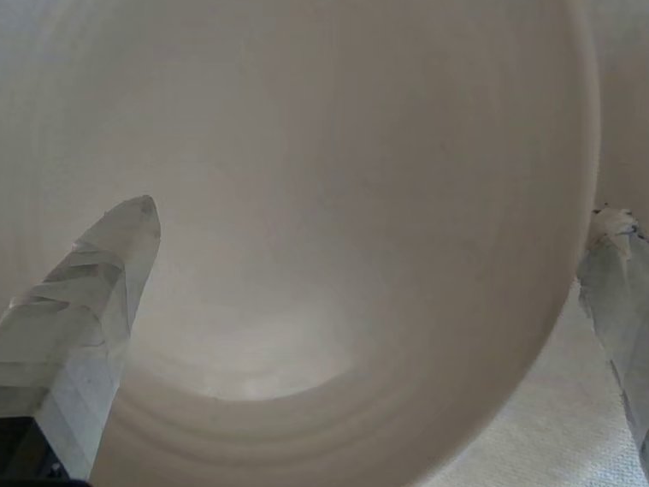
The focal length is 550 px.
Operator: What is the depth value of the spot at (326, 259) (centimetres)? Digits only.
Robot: 14.5
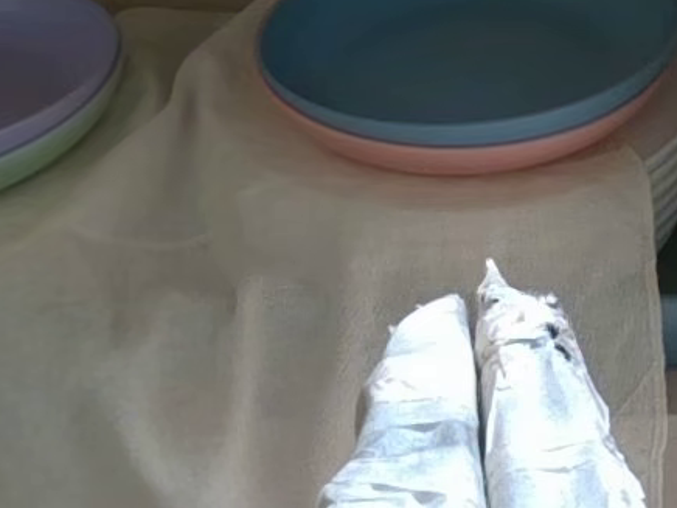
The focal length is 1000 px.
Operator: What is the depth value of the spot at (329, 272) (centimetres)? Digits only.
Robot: 41.1
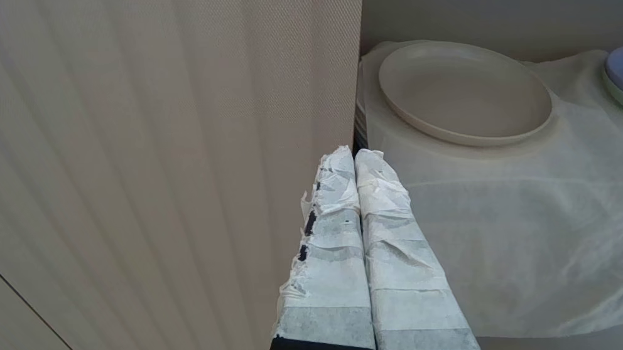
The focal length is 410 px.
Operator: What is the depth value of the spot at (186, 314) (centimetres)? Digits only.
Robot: 51.1
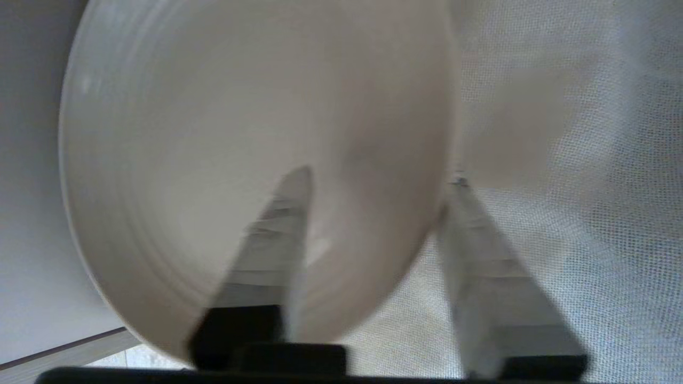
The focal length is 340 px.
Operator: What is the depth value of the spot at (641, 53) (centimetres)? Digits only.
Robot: 9.7
